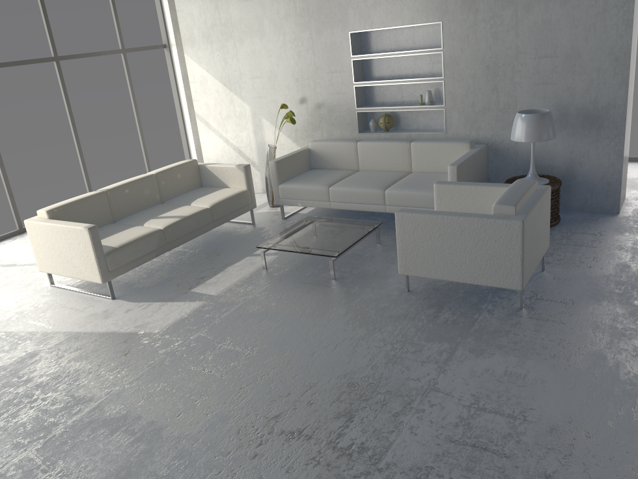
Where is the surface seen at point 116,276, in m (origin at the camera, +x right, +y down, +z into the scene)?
(-1.52, 0.28, 4.35)

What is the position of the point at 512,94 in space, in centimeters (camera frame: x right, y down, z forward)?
(167, -125, 499)

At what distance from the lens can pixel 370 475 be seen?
236 centimetres

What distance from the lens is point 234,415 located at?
9.33 feet

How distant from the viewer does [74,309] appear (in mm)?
4253

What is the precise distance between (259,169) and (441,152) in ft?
7.72

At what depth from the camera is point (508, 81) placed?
497cm

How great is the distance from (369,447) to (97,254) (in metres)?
2.60

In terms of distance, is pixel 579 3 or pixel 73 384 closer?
pixel 73 384

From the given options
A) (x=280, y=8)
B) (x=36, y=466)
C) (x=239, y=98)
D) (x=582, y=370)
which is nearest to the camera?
(x=36, y=466)

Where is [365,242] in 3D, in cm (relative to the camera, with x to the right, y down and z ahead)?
(40, 2, 490)

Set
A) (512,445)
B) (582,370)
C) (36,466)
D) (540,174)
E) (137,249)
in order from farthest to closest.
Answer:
(540,174) > (137,249) > (582,370) > (36,466) > (512,445)

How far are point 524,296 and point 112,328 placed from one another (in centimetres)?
273

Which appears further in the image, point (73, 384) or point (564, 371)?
point (73, 384)

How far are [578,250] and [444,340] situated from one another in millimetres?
1614

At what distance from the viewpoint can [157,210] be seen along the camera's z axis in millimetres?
5166

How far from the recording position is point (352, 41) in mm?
5628

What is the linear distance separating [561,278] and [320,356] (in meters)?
1.76

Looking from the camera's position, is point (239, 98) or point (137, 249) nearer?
point (137, 249)

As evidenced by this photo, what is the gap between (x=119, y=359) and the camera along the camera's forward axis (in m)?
3.49

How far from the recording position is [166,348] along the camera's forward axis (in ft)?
11.7

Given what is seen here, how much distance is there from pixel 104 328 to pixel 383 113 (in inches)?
137

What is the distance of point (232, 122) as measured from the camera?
265 inches
